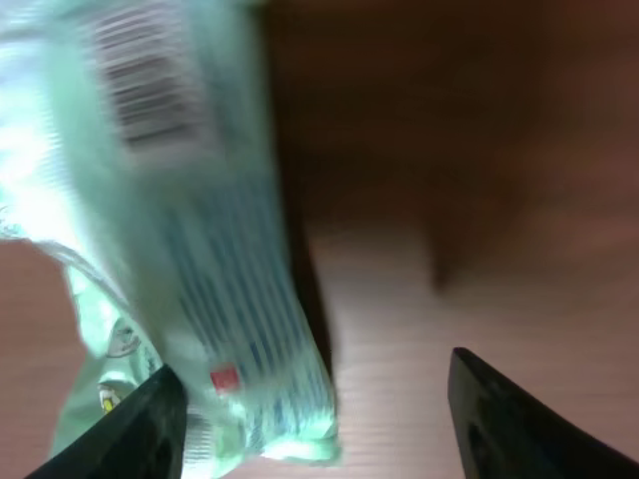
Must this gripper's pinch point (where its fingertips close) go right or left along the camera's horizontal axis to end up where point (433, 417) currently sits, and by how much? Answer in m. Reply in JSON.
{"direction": "right", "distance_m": 0.036}

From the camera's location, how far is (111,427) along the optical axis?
2.66 inches

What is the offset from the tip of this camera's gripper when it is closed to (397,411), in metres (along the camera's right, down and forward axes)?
(0.026, 0.015, 0.031)

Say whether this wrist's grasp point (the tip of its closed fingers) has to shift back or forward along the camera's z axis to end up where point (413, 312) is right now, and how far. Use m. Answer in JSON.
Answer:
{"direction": "forward", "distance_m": 0.022}

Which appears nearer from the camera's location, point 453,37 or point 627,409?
point 453,37

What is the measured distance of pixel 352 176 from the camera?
0.107m

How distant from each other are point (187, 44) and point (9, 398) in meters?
0.116

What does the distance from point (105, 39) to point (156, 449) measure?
3.15 inches

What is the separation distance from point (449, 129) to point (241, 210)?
53mm

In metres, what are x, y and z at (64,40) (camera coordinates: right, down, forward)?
(-0.051, -0.040, 0.083)

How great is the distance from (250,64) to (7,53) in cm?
4.9

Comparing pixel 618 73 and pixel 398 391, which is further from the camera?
pixel 398 391

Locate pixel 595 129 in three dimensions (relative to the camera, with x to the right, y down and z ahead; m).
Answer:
(0.066, -0.026, 0.104)

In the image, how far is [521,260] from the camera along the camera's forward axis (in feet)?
0.371

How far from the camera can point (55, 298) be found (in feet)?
0.383

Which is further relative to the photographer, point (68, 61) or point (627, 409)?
point (627, 409)

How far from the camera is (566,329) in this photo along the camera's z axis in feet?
0.388

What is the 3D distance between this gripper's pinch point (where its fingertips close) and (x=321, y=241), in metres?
0.038

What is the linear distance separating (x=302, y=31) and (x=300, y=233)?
48mm

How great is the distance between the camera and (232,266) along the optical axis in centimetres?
9.8

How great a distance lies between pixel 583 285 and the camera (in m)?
0.115

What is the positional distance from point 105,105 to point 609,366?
143 millimetres

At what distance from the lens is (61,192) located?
3.45 inches

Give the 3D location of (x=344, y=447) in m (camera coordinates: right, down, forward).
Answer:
(0.007, 0.062, 0.129)

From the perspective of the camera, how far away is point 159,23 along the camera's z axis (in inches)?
3.29
